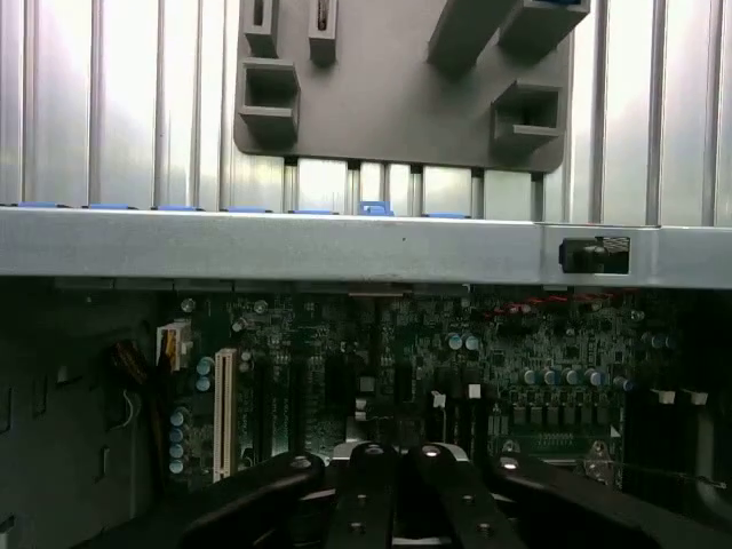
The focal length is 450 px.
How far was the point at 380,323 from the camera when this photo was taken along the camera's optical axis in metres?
0.267

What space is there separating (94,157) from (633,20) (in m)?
0.358

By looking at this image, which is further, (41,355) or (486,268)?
(41,355)

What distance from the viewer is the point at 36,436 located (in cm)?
15.7

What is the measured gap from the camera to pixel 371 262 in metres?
0.116

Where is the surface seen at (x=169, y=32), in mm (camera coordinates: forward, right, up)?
(276, -121, 154)

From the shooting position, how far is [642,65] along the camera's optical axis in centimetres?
29.6

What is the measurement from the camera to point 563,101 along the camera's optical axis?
25.0cm

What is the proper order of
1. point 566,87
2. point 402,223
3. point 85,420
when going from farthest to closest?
point 566,87 > point 85,420 > point 402,223

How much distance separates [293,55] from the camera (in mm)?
278

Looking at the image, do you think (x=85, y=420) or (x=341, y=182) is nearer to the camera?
(x=85, y=420)

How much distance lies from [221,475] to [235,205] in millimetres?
158

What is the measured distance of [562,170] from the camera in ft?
0.960

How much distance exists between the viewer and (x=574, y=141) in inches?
11.54

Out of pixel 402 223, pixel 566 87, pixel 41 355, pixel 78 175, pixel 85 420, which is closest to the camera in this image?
pixel 402 223

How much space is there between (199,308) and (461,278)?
0.188 meters

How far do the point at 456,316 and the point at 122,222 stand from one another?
0.652 ft

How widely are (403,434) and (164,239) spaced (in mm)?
192

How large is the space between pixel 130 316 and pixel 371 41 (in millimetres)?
214

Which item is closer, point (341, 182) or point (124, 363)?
point (124, 363)

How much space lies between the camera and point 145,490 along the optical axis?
0.246 meters

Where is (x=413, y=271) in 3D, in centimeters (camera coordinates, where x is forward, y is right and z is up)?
(11.7, 1.3, 0.2)

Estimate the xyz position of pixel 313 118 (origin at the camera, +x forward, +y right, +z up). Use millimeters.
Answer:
(280, -32, 101)
